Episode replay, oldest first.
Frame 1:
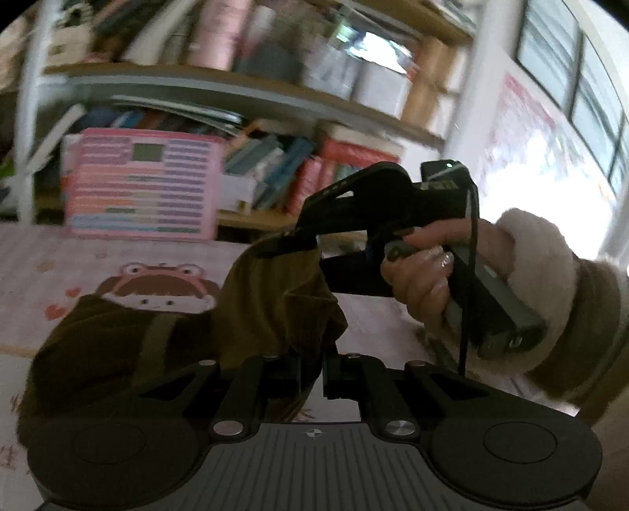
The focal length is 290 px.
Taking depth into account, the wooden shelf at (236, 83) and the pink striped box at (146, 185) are twenty-six centimetres apart.
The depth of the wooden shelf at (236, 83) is forty-seven centimetres.
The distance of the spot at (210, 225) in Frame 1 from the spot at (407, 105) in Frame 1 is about fifty-two centimetres.
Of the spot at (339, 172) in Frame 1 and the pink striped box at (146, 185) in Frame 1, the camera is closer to the pink striped box at (146, 185) in Frame 1.
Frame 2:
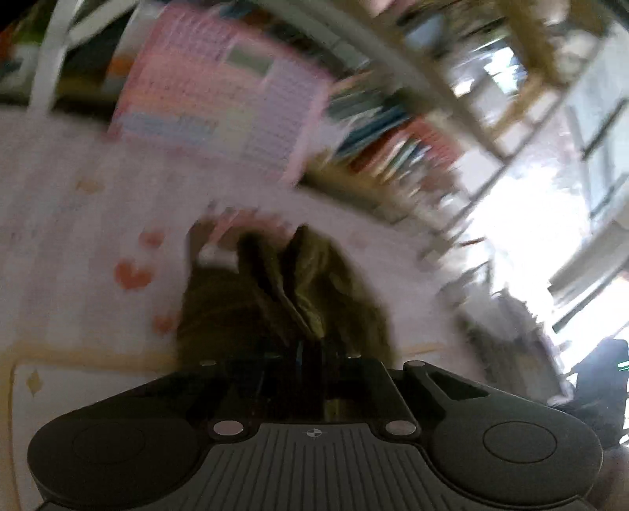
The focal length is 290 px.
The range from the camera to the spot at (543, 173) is one hundred seventeen centimetres.
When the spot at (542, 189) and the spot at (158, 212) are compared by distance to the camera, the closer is the spot at (158, 212).
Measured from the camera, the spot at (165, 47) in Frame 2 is twenty-seven centimetres away.
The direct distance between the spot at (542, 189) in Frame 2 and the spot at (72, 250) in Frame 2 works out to one hundred ninety-one centimetres.
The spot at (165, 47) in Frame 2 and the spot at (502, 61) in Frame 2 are sixty-two centimetres apart.
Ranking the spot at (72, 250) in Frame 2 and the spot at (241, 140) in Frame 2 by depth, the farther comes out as the spot at (241, 140) in Frame 2.
